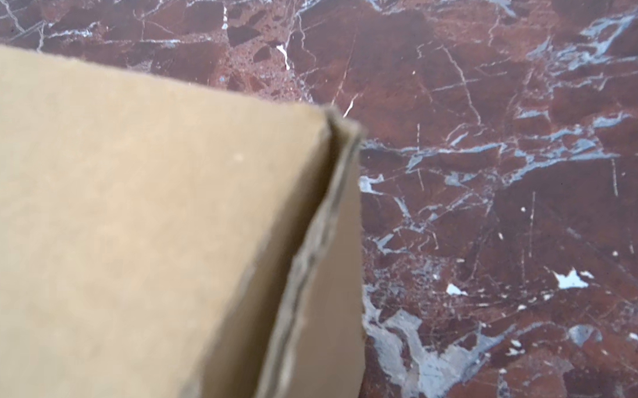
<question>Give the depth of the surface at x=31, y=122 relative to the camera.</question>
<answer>65 millimeters.</answer>
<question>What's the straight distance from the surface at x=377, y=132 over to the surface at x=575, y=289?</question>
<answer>126 millimeters.</answer>
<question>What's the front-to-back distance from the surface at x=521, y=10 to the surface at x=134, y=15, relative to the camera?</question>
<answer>73 millimeters.</answer>
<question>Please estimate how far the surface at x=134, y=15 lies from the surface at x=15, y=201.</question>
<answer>367 millimeters.</answer>
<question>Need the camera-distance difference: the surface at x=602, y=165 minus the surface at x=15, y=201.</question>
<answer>167 millimeters.</answer>
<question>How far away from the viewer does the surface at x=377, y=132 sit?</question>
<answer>254 millimeters.</answer>
